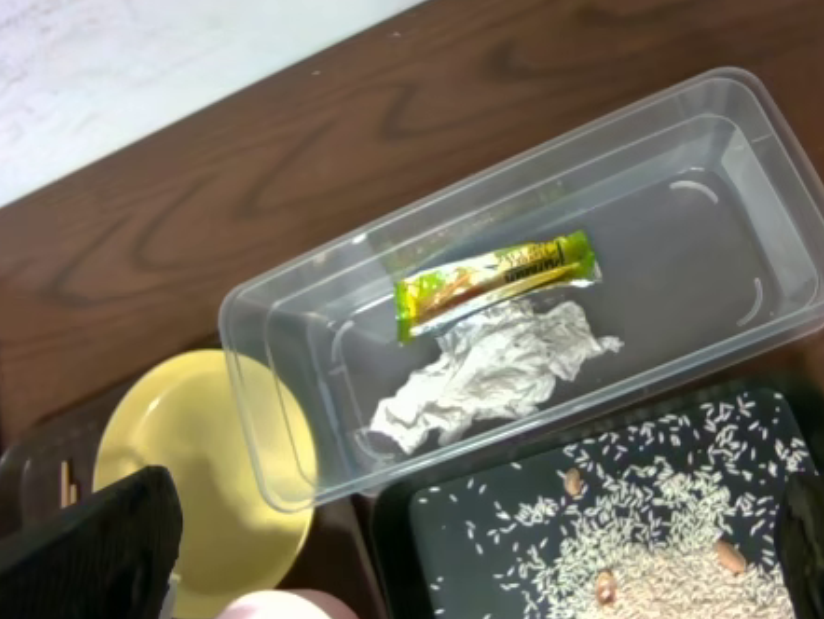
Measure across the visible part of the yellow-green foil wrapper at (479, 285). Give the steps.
True size ≈ 13.3 cm
Edge pixels: (397, 311), (591, 251)
Apparent size = √((591 − 397)² + (311 − 251)²) = 203 px
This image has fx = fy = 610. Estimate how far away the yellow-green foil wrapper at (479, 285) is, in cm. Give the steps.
Distance = focal length × true size / apparent size = 610 × 13.3 / 203 = 40.0 cm
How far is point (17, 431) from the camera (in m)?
0.508
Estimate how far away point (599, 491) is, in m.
0.373
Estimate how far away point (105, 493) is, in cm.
8.0
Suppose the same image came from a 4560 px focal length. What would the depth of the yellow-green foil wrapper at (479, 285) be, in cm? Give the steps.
Distance = focal length × true size / apparent size = 4560 × 13.3 / 203 = 298.8 cm
